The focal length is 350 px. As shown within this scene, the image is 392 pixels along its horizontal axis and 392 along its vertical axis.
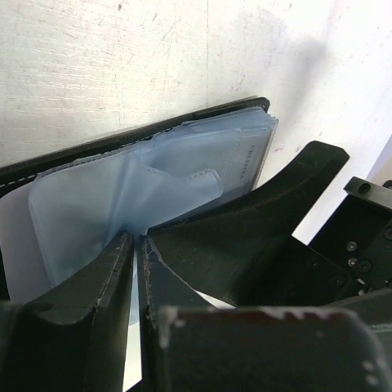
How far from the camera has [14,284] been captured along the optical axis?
0.371ft

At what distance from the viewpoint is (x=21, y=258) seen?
4.37 inches

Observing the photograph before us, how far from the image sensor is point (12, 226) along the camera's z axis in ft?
0.334

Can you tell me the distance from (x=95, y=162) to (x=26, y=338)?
0.090 m

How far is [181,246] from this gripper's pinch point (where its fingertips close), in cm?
2.4

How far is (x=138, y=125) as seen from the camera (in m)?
0.128

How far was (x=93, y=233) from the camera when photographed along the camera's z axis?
0.449 ft

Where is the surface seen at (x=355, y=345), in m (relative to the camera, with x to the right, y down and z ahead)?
(0.014, 0.013, 0.033)

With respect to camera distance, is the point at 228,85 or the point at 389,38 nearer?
the point at 228,85

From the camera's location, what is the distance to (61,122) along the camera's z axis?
3.91 inches

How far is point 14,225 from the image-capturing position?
0.102 meters

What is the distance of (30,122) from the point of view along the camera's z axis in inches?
3.59

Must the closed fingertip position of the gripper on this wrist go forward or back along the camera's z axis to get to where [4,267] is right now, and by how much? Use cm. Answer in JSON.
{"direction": "back", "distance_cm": 4.1}

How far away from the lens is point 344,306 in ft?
0.366

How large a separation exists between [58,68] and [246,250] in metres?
0.126

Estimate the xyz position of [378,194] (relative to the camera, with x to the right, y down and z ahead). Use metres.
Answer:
(0.090, 0.000, 0.190)

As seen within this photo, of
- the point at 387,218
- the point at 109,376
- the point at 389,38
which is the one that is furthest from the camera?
the point at 389,38

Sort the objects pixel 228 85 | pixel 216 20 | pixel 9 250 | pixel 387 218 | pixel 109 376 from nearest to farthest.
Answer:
pixel 109 376 < pixel 9 250 < pixel 216 20 < pixel 228 85 < pixel 387 218

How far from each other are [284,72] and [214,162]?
3.10 inches

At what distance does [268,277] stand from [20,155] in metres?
0.145

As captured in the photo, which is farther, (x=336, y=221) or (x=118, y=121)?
(x=336, y=221)

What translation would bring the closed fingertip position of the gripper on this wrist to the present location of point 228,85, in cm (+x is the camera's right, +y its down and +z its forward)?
(4.0, -6.9, 1.7)

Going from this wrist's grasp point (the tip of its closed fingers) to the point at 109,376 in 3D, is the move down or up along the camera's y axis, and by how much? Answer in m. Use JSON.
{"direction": "down", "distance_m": 0.025}

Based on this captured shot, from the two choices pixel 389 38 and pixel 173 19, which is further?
pixel 389 38

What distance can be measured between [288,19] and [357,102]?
221mm

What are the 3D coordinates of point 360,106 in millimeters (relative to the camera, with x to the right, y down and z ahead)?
(167, -92, 390)

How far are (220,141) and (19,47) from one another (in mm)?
94
